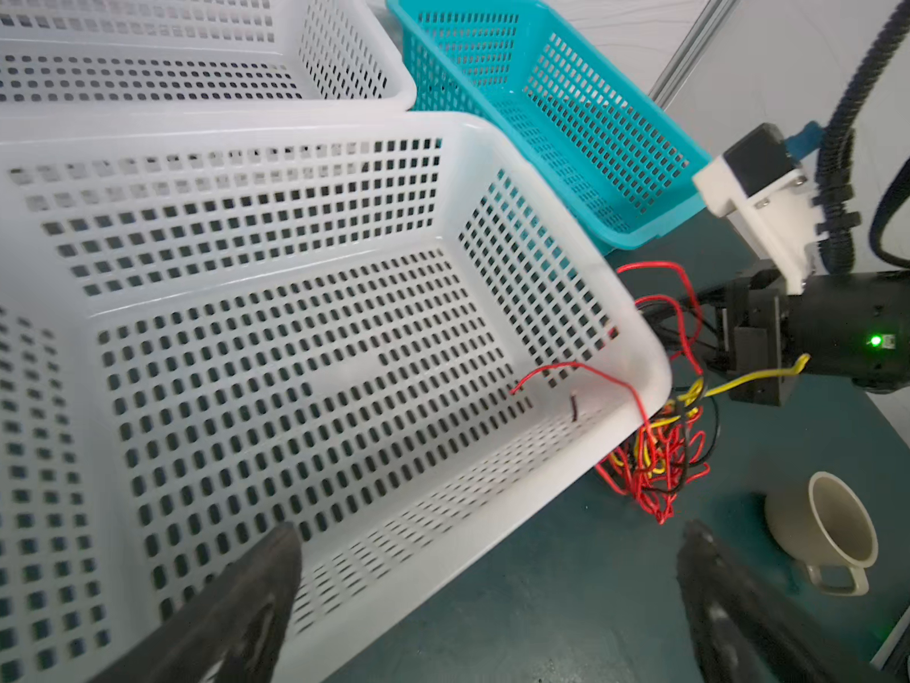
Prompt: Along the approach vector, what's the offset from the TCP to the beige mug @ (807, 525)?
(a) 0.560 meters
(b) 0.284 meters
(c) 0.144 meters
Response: c

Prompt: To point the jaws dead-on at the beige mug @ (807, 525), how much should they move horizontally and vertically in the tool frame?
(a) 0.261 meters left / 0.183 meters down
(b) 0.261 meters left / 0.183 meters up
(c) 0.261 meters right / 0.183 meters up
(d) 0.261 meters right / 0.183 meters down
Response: d

